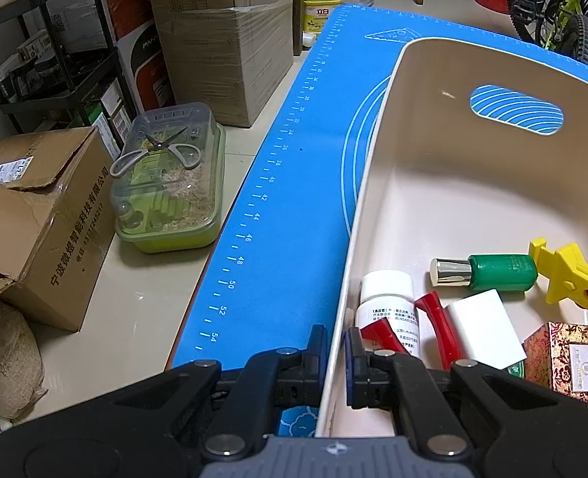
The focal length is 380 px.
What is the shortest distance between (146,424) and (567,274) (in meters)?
0.245

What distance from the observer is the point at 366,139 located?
0.338 meters

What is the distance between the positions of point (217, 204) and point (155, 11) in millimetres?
536

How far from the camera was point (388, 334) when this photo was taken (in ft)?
0.595

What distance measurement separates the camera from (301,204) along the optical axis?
0.978 feet

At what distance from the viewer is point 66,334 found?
70.9 cm

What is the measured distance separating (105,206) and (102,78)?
32.8 cm

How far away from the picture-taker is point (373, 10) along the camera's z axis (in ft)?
1.675

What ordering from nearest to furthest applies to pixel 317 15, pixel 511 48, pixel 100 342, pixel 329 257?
pixel 329 257 < pixel 511 48 < pixel 100 342 < pixel 317 15

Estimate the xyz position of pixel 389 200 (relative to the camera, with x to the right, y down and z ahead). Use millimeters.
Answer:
(74, -30, 285)

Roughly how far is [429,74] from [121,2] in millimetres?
843

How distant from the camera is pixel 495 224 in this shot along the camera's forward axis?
0.274 metres

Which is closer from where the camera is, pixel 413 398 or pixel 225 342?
pixel 413 398

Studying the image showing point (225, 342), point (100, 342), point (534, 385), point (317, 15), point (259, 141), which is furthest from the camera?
point (317, 15)

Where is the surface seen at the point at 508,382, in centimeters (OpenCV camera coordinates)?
(4.9, 3.3, 7.2)

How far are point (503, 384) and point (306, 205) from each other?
0.235 m

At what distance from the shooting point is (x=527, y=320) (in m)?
0.226

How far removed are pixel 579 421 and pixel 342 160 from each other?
292 mm

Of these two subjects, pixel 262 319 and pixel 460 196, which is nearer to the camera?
pixel 262 319

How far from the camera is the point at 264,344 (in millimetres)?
235

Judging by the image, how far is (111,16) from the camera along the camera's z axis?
0.717 metres

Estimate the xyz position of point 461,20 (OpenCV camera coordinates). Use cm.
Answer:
(78.3, -107.5, 148.5)

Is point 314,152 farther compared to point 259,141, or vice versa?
point 259,141
